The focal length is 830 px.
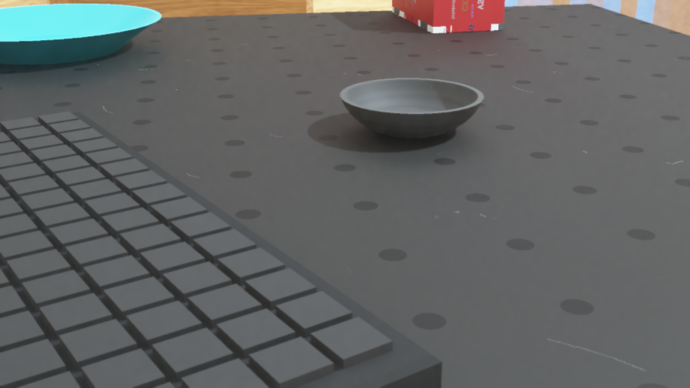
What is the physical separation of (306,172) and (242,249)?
0.12 meters

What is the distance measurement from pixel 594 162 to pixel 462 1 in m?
0.36

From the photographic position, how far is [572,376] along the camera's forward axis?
0.24 metres

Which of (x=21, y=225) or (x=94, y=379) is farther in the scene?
(x=21, y=225)

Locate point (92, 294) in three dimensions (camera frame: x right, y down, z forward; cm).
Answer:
(-7.5, 3.0, 24.9)

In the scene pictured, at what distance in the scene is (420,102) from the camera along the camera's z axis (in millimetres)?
490

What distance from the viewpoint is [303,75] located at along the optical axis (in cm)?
59.1

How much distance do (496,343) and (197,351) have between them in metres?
0.09

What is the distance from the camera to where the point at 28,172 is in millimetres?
351

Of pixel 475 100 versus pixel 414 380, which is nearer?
pixel 414 380

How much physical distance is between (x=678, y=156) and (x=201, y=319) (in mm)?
282

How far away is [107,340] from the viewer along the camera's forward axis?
0.737 feet

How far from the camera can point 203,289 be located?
0.25 metres

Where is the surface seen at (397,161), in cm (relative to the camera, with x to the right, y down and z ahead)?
(2.6, -1.6, 41.6)

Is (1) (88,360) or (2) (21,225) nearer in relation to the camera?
(1) (88,360)

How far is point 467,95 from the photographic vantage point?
472 millimetres

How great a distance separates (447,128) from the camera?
0.44m
